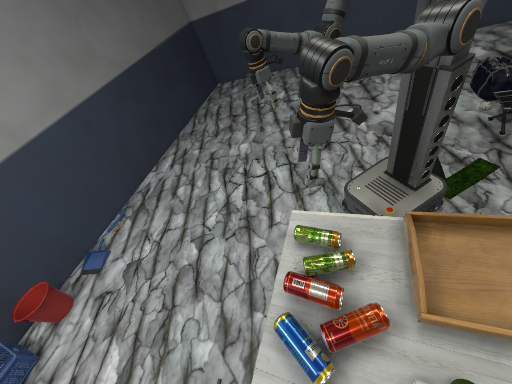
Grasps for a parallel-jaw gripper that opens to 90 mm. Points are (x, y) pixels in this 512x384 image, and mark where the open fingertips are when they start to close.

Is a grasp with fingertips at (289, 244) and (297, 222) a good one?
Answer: No

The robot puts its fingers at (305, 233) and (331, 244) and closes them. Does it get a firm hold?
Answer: No

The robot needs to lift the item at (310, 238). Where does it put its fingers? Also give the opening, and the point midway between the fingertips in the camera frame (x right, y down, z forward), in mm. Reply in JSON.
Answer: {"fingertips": [[313, 251], [320, 227]], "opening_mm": 84, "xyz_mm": [185, 142, 665]}

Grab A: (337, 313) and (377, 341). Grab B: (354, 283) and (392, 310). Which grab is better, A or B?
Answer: A

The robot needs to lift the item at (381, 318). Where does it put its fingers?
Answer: [[344, 310], [367, 345]]

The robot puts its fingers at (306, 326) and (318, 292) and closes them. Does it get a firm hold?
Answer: No

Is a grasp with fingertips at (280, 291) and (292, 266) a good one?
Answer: No

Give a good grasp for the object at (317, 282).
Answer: [[309, 305], [316, 276]]

